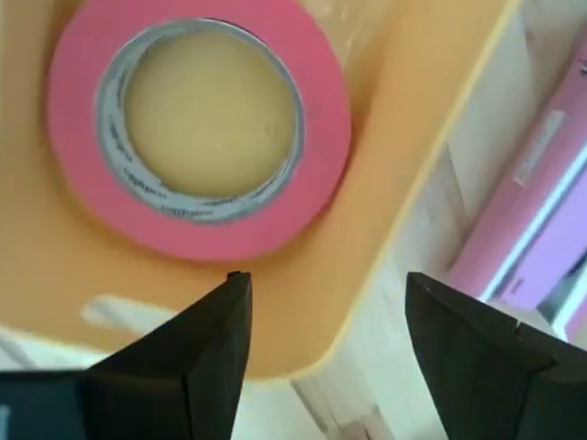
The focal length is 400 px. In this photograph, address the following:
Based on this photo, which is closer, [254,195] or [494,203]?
[254,195]

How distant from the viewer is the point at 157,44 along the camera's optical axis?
16.8cm

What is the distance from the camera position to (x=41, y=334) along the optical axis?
136mm

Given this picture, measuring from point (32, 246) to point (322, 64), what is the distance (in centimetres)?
13.1

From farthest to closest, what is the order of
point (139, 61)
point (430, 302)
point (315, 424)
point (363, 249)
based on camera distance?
point (315, 424) → point (139, 61) → point (363, 249) → point (430, 302)

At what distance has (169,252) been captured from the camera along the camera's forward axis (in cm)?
17.9

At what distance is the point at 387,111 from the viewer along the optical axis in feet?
0.479

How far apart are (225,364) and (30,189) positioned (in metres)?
0.131

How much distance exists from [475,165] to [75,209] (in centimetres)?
19.4

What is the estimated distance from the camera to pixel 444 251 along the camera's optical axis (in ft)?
0.747

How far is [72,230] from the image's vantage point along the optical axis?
0.172 metres

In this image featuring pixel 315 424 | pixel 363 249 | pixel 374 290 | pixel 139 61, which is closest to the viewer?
pixel 363 249

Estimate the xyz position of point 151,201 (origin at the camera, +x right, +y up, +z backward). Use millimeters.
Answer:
(-62, 8, -174)

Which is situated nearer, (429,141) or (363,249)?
(429,141)

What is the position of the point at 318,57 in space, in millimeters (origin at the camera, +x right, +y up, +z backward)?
(9, 59, -146)

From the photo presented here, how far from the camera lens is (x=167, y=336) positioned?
0.227 ft

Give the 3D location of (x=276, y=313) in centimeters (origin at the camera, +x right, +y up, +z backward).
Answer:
(-0.7, -3.8, -16.3)

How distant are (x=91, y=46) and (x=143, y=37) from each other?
19mm

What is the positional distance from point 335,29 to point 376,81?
31 millimetres

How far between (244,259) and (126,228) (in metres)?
0.053

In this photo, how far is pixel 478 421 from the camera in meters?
0.072

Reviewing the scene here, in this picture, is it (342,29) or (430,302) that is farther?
(342,29)

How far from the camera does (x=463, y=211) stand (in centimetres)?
21.8
